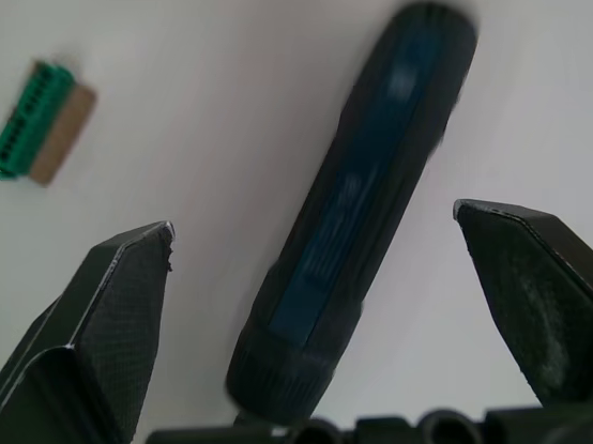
Q1. To make the green connector @ <50, 85> bump the screwdriver @ <304, 315> by a sideways shove, should the shove go rightward or leftward, as the camera sees it? Return JSON.
A1. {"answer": "rightward"}

Q2. If each had a box made to fit it snugly and you swapped their boxes, which would rattle around loosely, the green connector @ <50, 85> or the screwdriver @ <304, 315>? Return JSON.
A2. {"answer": "the green connector"}

Q3. If the wrist camera rolled 180 degrees about its lens axis, on which side of the green connector @ <50, 85> would the screwdriver @ <304, 315> appear, left or right? Return JSON.
A3. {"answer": "left"}

Q4. Would the gripper need to open wider for the screwdriver @ <304, 315> than for the green connector @ <50, 85>? Return JSON.
A4. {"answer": "yes"}

